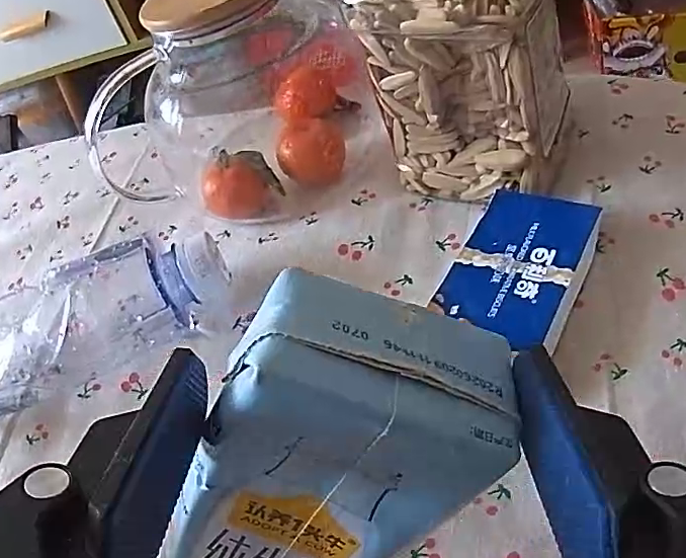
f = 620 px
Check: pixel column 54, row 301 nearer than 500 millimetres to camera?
yes
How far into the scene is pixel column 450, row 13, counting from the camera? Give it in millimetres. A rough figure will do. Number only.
242
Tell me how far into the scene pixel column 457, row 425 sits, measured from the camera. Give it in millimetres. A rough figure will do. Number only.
102
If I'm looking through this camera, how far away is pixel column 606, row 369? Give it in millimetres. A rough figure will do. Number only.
241
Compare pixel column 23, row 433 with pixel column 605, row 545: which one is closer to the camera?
pixel column 605, row 545
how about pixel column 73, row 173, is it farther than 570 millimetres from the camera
no
